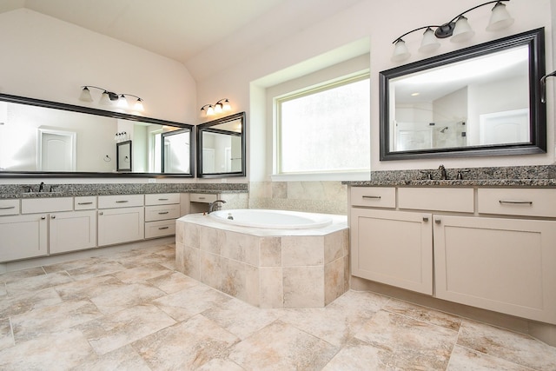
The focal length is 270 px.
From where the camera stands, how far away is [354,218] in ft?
7.22

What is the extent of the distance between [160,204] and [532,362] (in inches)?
157

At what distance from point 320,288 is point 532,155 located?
1657mm

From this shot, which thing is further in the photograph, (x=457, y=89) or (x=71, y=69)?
(x=71, y=69)

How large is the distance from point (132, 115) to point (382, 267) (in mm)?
3750

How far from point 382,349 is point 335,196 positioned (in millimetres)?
1856

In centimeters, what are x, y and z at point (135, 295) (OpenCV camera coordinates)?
(-114, 88, 213)

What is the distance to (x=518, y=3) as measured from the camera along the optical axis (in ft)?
5.91

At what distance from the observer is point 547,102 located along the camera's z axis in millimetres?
1700

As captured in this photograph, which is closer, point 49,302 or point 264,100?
point 49,302

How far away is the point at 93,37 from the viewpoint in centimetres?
346

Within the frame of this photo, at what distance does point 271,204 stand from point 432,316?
2402 mm

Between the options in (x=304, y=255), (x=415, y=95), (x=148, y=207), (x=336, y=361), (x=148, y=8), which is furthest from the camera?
(x=148, y=207)

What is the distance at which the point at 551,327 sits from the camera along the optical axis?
1.46 meters

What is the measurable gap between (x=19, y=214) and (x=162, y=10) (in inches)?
106

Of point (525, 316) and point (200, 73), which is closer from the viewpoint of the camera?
point (525, 316)

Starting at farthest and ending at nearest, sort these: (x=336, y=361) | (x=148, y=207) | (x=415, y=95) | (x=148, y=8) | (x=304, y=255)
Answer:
(x=148, y=207), (x=148, y=8), (x=415, y=95), (x=304, y=255), (x=336, y=361)

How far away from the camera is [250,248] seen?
1.98m

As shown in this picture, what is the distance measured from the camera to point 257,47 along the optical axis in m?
3.51

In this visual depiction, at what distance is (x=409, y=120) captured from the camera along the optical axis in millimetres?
2299

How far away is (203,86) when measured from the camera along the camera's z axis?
14.7 feet

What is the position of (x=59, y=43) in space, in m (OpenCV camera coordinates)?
(-2.62, -1.70, 3.20)

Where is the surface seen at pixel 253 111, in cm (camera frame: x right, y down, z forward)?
(-35, -106, 382)
